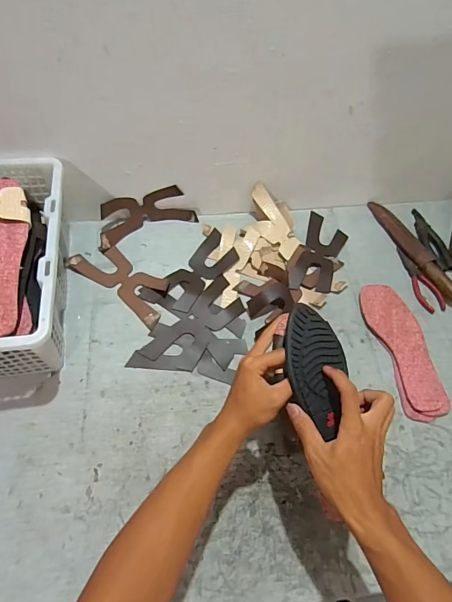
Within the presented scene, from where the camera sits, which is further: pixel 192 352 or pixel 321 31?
pixel 192 352

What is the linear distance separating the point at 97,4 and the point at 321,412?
565 mm

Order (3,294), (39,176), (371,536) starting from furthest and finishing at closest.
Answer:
(39,176)
(3,294)
(371,536)

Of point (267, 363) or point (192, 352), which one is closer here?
point (267, 363)

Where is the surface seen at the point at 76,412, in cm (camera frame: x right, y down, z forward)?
(-23.5, 17.4, 61.8)

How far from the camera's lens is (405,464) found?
60.9cm

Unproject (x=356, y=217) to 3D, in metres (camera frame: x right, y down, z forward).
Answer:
(0.291, -0.187, 0.879)

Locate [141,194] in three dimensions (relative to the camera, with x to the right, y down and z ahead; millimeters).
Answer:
(-165, -209, 769)

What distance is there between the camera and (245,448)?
0.61m

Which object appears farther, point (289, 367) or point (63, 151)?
point (63, 151)

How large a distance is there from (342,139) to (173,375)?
52.5 cm

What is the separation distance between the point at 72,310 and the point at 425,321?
0.65m

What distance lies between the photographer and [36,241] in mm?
581

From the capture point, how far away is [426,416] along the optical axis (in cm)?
64.3

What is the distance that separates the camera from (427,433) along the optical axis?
0.64 metres

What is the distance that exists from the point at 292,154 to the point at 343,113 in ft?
0.36

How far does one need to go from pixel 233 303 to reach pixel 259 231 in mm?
162

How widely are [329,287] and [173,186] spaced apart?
1.183 feet

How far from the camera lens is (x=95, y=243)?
0.78 metres

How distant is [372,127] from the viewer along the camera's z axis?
71.9cm

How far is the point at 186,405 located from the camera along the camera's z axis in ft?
2.09

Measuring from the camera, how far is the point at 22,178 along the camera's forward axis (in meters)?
0.68

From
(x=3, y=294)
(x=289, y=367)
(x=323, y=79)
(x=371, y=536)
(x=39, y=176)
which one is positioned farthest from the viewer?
(x=39, y=176)
